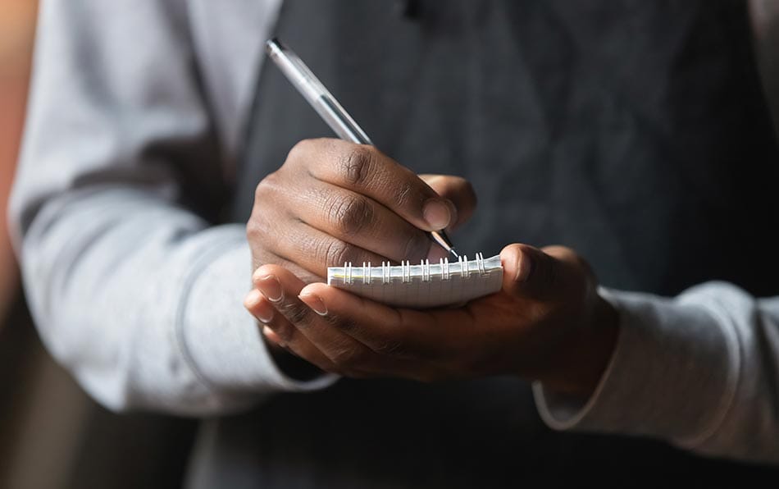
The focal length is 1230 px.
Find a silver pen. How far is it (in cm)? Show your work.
Pixel: (329, 108)
Edge pixels: (270, 39), (458, 256)
Apparent size = √((458 - 270)² + (256 - 39)²) = 287 px
Real size ≈ 13.0 cm
Depth = focal length × real size / apparent size = 1230 × 13.0 / 287 = 55.7 cm
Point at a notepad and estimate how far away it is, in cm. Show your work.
Pixel: (421, 281)
Edge pixels: (327, 283), (501, 280)
Apparent size = √((501 - 327)² + (283 - 280)²) = 174 px
Real size ≈ 6.9 cm
Depth = focal length × real size / apparent size = 1230 × 6.9 / 174 = 48.8 cm
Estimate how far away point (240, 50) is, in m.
0.778
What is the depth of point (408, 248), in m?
0.507
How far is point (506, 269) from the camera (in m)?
0.503
